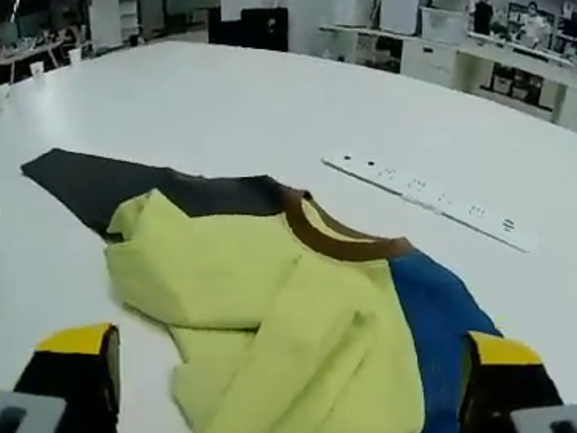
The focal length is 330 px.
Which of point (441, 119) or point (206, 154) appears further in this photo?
point (441, 119)

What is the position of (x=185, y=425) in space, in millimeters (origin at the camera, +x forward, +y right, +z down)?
(170, -61, 131)

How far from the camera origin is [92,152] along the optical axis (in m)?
0.465

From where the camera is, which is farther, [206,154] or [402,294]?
[206,154]

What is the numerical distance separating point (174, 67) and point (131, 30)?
5610 millimetres

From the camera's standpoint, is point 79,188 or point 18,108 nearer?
point 79,188

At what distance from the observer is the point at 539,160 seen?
46.5cm

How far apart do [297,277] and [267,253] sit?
39mm

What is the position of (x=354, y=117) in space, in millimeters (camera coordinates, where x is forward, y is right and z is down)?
(585, 123, -180)

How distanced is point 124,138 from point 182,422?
475 mm

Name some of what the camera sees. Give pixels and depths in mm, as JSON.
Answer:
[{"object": "round white table", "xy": [237, 112], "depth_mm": 597}, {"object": "white power strip", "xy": [433, 196], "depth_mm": 374}, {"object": "brown collar", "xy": [318, 236], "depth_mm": 303}, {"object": "long-sleeve shirt", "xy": [433, 326], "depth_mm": 221}]

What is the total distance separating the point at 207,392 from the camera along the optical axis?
0.181m

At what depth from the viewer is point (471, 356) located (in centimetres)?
8.8

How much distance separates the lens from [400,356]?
0.204m

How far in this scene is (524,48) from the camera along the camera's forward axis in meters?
3.464

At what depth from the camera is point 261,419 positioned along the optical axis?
166mm

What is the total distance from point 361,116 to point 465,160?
21.9 centimetres

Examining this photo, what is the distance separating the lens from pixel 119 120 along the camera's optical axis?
57.7 centimetres
